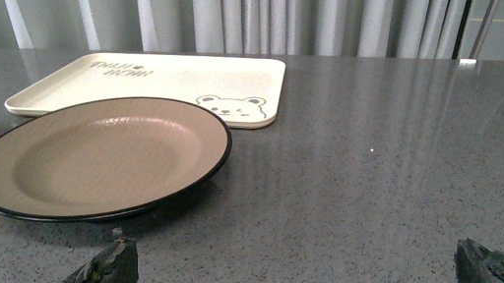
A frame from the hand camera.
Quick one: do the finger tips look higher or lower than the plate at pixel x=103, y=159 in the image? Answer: Lower
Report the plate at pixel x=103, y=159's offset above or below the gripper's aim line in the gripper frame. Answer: 4.8 inches down
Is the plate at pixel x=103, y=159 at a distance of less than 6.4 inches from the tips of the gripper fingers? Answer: No
